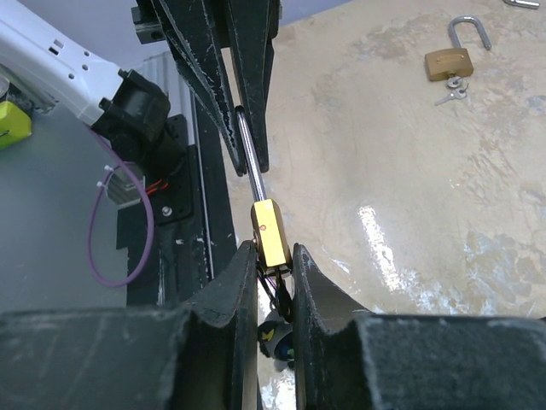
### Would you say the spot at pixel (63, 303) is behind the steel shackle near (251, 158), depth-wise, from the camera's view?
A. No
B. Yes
B. Yes

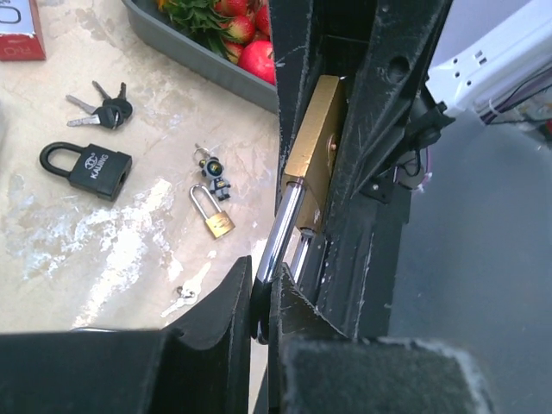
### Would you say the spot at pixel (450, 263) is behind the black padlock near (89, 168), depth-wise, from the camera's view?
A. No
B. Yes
B. Yes

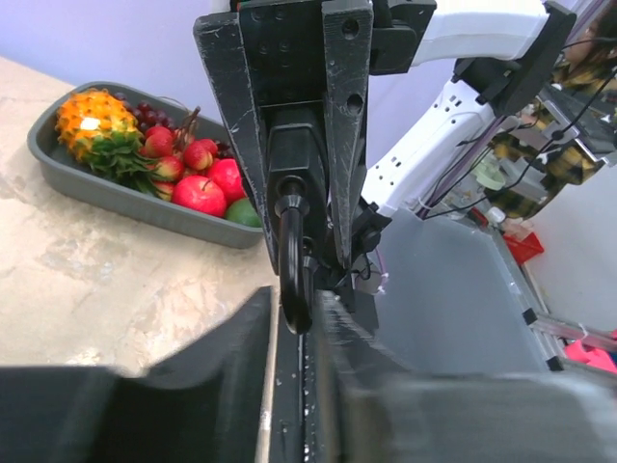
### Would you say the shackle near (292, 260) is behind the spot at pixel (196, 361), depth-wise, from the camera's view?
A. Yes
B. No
A. Yes

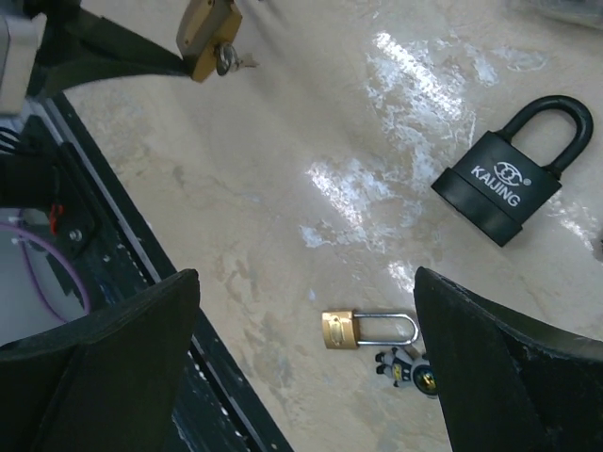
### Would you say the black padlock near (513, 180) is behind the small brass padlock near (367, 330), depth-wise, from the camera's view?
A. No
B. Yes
A. No

